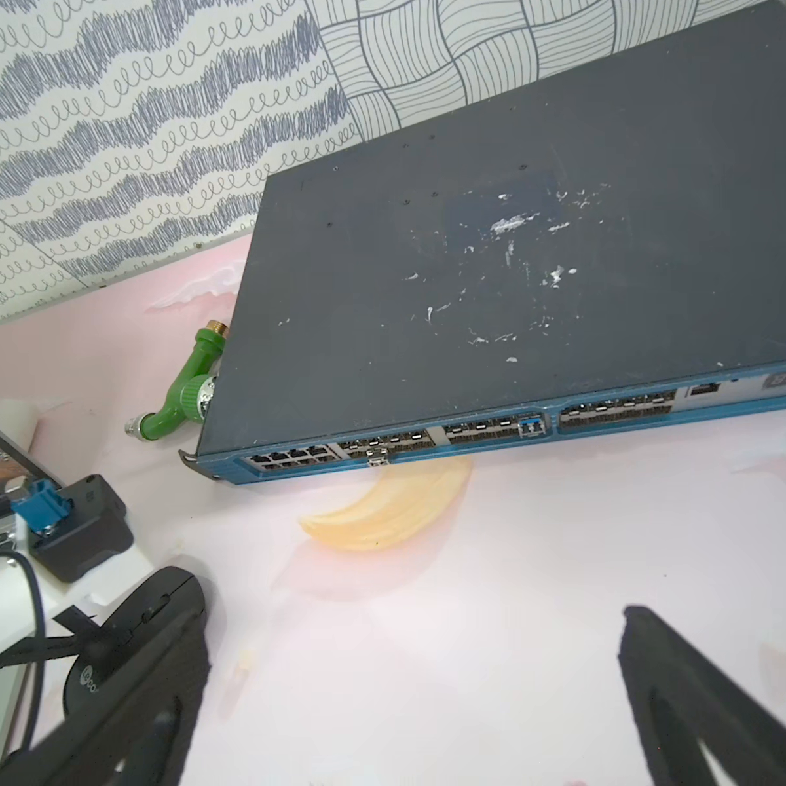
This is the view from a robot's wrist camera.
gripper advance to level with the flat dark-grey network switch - 20.6 cm
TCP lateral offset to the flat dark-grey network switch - right 11.6 cm
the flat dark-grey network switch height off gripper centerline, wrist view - up 2.5 cm
